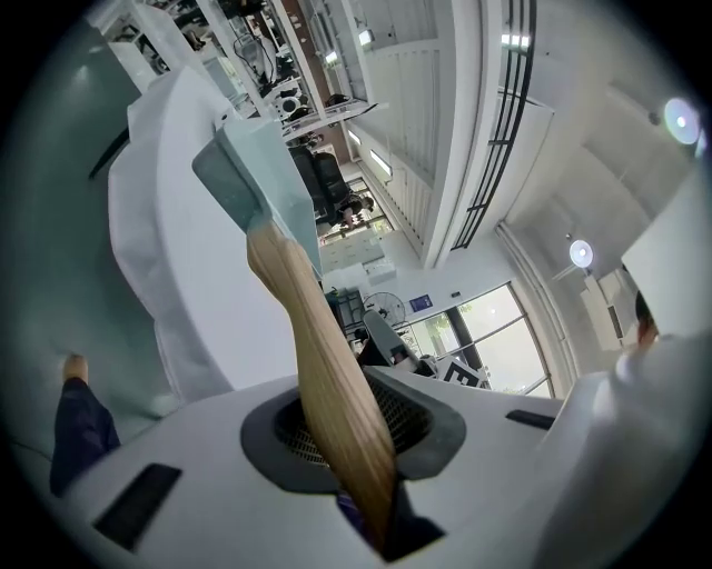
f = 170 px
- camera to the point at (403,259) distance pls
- about 4.19 m
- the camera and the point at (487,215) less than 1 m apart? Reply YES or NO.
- NO
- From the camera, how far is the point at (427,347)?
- about 3.48 m
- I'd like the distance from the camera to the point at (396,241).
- about 4.43 m
